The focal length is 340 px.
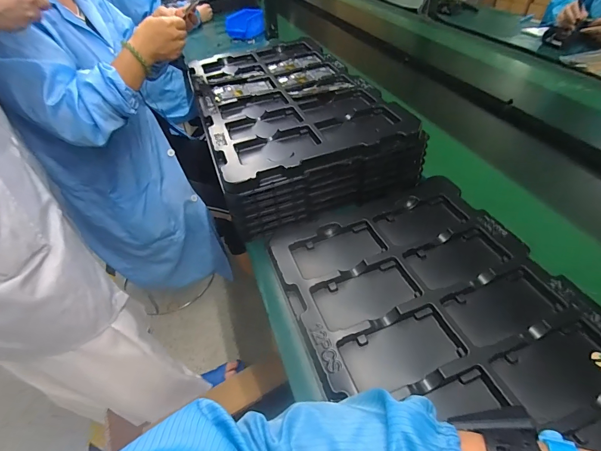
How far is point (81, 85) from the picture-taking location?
2.142 feet

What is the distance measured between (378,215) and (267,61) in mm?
515

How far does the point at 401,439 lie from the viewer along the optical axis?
0.249m

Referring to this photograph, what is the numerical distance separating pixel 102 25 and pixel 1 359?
779 mm

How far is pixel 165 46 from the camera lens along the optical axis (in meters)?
0.723

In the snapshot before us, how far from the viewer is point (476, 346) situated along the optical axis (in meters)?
0.383

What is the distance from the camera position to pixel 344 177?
0.546 m

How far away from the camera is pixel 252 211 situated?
0.528m

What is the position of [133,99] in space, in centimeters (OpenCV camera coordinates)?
(-35.4, -26.8, 71.8)

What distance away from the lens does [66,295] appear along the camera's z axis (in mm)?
648

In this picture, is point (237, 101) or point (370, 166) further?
point (237, 101)

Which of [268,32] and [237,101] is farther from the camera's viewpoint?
[268,32]

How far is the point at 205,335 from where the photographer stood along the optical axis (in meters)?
1.195

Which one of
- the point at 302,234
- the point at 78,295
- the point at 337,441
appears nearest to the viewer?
the point at 337,441

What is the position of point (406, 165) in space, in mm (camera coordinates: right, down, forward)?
(179, -101, 570)

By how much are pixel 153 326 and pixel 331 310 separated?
86.0cm

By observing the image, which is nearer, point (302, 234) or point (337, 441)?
point (337, 441)

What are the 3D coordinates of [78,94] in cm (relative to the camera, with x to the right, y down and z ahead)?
(-42.8, -25.3, 65.1)

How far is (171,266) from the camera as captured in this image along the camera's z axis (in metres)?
1.053

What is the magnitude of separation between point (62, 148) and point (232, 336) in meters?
0.772

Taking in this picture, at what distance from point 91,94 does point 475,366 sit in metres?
0.782

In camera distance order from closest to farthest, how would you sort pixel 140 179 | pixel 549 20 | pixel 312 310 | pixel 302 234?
pixel 312 310
pixel 302 234
pixel 140 179
pixel 549 20

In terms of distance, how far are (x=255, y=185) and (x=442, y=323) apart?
31.2 centimetres
